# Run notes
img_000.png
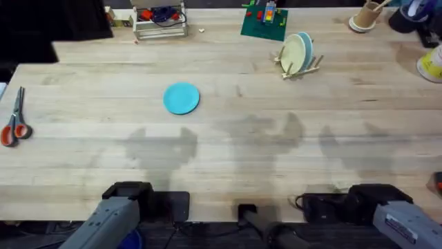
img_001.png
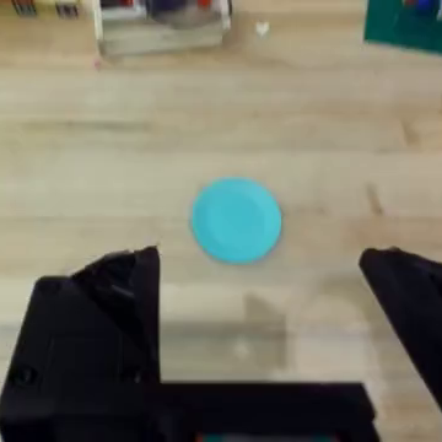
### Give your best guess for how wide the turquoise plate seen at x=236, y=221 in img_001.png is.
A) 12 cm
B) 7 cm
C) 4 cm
A

